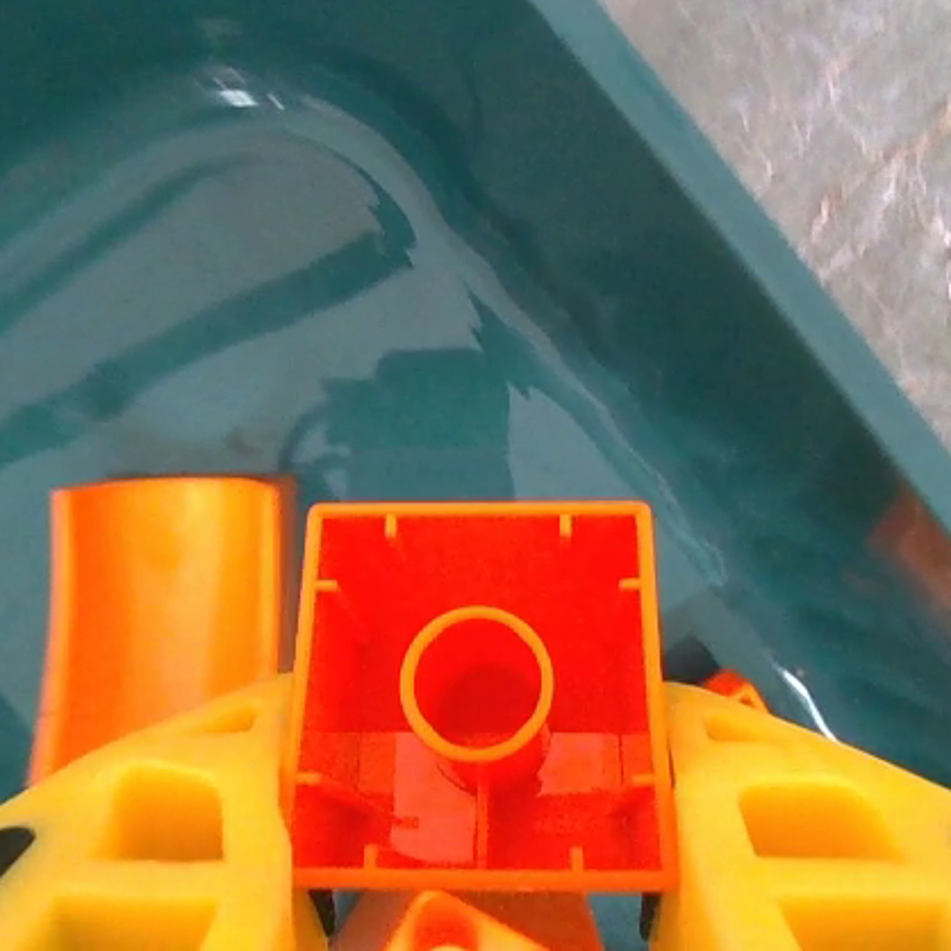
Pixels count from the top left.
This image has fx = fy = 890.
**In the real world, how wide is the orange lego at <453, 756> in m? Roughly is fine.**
I'd put it at 0.03 meters.

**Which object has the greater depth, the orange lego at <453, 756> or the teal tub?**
That's the teal tub.

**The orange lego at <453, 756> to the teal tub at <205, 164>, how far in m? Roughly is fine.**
Roughly 0.11 meters.

